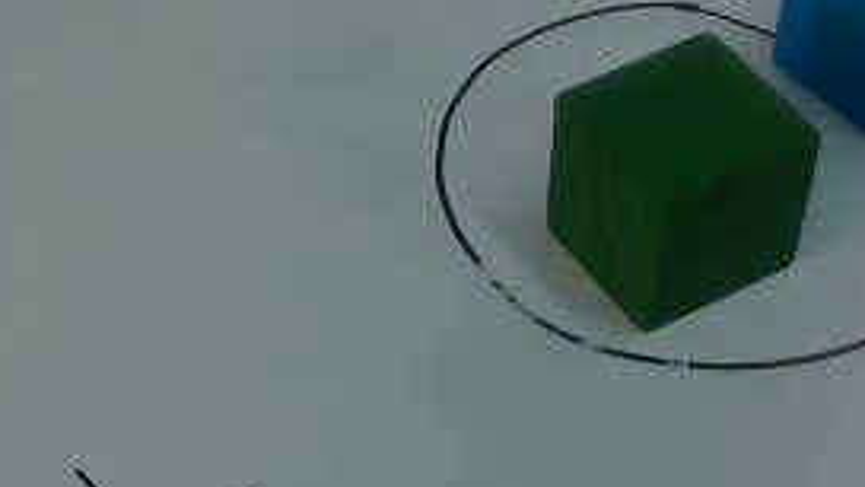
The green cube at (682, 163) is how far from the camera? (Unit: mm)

approximately 496 millimeters

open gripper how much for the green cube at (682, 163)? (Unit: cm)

approximately 7 centimeters

